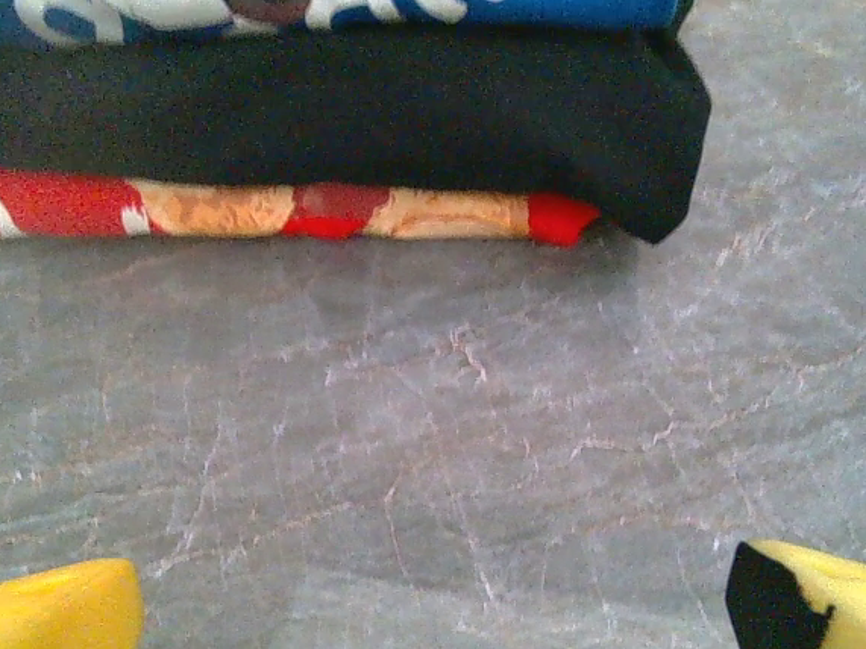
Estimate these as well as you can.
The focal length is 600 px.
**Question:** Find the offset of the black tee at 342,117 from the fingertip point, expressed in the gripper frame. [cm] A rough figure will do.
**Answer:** left 3 cm, up 6 cm and forward 12 cm

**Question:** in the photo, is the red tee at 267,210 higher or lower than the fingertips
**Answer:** higher

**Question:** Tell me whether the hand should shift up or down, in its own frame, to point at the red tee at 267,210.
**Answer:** up

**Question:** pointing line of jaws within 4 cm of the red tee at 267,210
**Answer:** no

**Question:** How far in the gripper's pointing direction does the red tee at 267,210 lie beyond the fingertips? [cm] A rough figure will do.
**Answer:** about 13 cm

